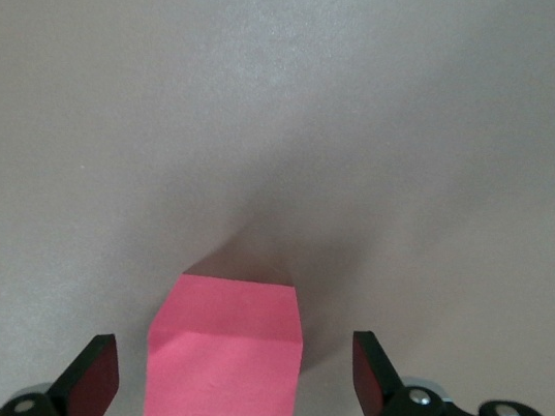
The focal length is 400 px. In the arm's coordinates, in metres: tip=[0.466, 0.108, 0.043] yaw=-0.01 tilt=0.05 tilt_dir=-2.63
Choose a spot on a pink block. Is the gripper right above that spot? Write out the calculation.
Pink block: pixel (225, 342)
Going straight down, the gripper lands at: (235, 339)
Gap right in the image: about -0.003 m
Gap up in the image: about 0.003 m
Image right, in the arm's axes = (cos(yaw), sin(yaw)) = (cos(-0.01), sin(-0.01)) = (1.000, -0.010)
Image up, in the arm's axes = (-sin(yaw), cos(yaw)) = (0.010, 1.000)
Move = gap right * image right + gap up * image up = -0.003 * (1.000, -0.010) + 0.003 * (0.010, 1.000) = (-0.003, 0.003) m
Target = tip + move = (0.466, 0.108) + (-0.003, 0.003) = (0.463, 0.111) m
Distance to move = sqrt((-0.003)^2 + 0.003^2) = 0.004 m
Lined up (within 0.02 m)? 0.004 < 0.02, so yes
